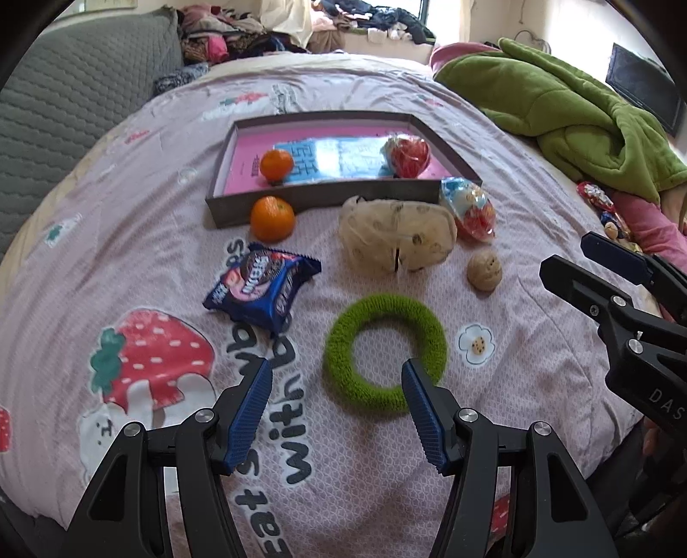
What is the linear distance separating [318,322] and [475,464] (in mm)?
134

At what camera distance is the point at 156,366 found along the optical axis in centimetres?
14.8

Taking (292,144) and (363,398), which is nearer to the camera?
(363,398)

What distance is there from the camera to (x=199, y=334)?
0.550ft

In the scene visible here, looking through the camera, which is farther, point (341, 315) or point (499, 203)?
point (499, 203)

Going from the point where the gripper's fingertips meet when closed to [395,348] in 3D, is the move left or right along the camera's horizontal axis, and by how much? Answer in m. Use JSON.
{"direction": "right", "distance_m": 0.036}

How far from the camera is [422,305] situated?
164 millimetres

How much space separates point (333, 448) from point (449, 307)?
127 millimetres

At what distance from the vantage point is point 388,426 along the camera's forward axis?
0.14 metres

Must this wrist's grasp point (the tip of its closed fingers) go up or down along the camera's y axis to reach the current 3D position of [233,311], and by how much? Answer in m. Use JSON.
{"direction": "up", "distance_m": 0.023}

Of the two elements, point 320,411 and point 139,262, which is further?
point 139,262

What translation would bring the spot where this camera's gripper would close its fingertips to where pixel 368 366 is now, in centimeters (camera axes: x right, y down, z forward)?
(1.8, 1.0, 3.0)

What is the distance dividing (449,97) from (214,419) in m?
0.79

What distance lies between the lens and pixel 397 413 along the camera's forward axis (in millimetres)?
146

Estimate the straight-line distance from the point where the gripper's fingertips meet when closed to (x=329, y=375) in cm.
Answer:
2.9

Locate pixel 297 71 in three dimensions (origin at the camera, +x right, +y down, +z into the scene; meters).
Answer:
(-0.132, -0.709, 0.612)

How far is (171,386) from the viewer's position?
0.471 ft

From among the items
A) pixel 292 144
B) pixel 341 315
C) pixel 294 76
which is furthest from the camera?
pixel 294 76

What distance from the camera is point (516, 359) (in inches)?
6.49

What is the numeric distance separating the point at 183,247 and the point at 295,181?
0.460 feet

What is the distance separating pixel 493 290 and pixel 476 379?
8.2cm

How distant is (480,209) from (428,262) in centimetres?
9.0

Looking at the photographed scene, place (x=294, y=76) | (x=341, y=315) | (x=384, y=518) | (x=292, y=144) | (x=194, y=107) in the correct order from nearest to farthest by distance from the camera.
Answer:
(x=384, y=518) → (x=341, y=315) → (x=292, y=144) → (x=194, y=107) → (x=294, y=76)

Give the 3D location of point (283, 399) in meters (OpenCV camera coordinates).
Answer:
(-0.033, 0.063, 0.147)

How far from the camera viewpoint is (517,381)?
0.15 metres

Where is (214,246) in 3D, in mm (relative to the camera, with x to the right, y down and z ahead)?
(-113, -44, 220)

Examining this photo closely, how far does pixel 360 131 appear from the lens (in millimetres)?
360
